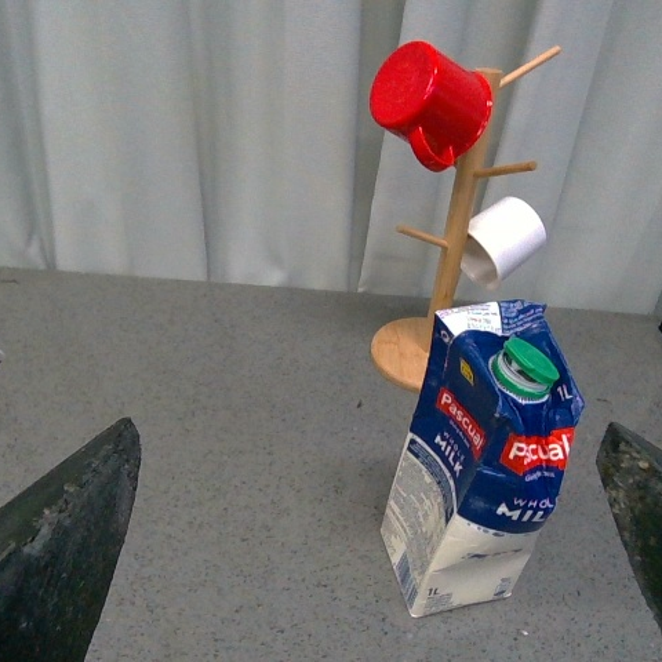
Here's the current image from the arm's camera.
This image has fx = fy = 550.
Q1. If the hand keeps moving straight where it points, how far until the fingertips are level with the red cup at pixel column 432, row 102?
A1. approx. 34.9 centimetres

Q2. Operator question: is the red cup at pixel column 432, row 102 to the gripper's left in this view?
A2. no

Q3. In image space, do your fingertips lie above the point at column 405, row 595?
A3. yes

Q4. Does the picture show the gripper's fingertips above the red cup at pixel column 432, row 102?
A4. no

